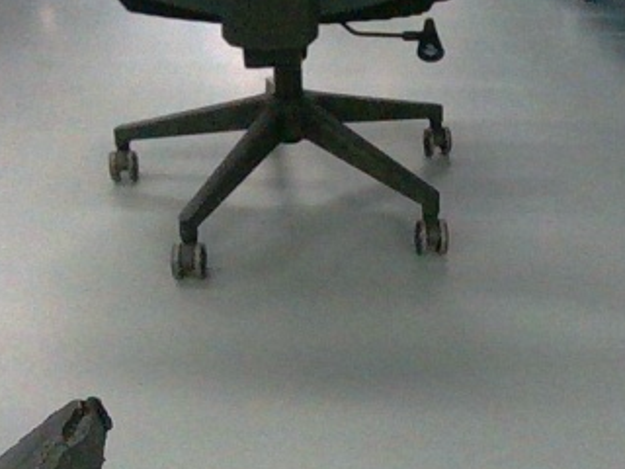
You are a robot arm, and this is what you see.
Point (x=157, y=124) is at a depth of 1.435m.
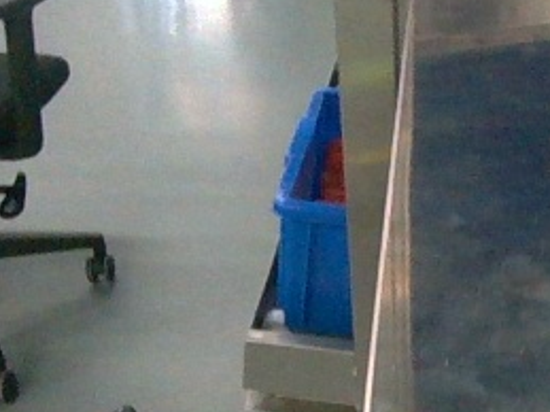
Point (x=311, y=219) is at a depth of 0.899m.
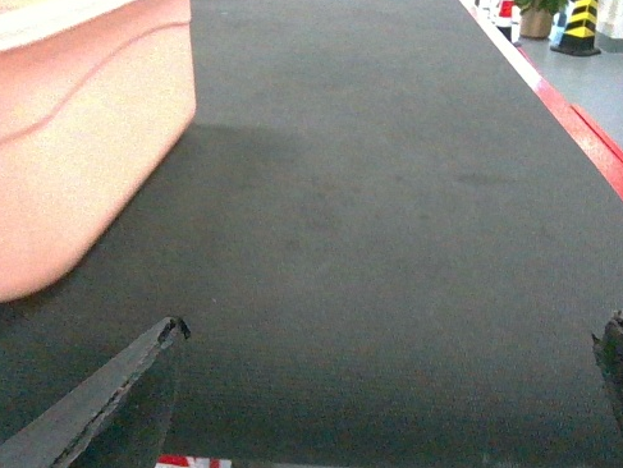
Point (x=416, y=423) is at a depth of 0.241m.
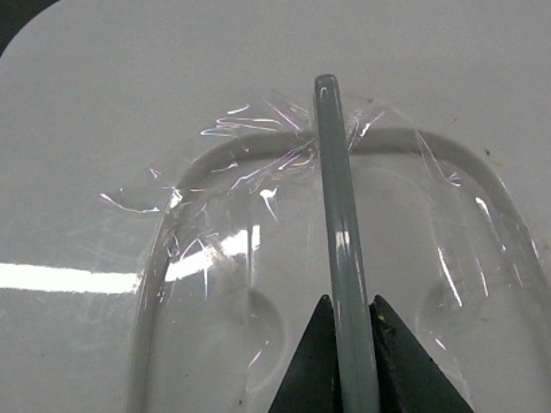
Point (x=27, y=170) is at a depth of 0.155m.
